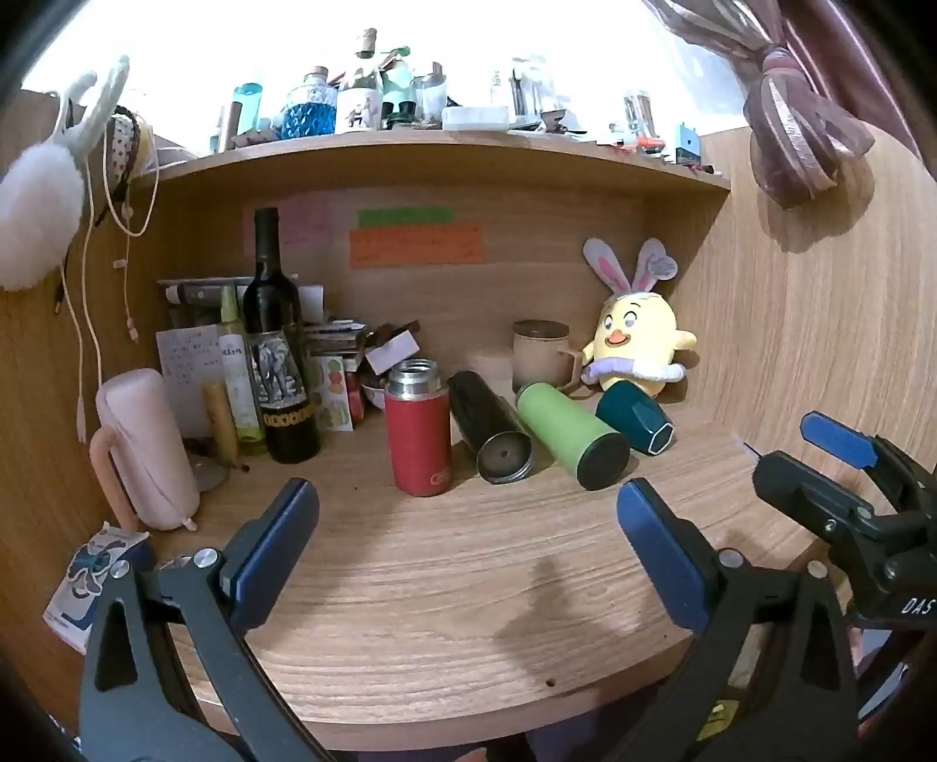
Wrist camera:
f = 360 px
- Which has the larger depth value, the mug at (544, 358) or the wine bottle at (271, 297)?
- the mug
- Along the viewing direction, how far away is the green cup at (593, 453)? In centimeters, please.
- 32 centimeters
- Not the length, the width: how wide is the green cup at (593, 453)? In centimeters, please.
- 6 centimeters
